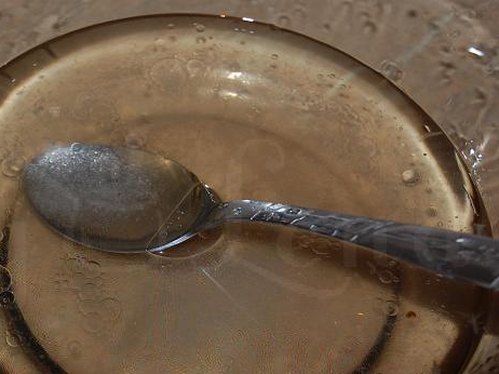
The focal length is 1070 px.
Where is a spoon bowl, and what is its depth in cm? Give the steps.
Location: (116, 198)
Edge pixels: (23, 181), (213, 206)
Apparent size = sqrt((213 - 23)**2 + (206 - 181)**2) = 192 px
Actual size ~ 6.2 cm
Depth = focal length * actual size / apparent size = 1070 * 6.2 / 192 = 34.6 cm
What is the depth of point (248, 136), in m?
0.37
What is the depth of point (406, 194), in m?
0.36
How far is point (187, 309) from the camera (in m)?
0.33
